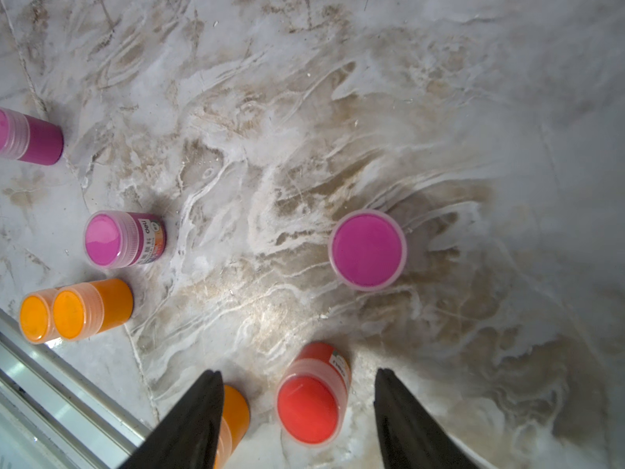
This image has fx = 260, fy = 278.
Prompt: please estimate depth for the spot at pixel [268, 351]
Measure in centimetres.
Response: ~16.2 cm

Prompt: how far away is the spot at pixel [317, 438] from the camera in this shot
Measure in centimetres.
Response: ~11.9 cm

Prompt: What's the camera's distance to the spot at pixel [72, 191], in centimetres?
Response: ~20.3 cm

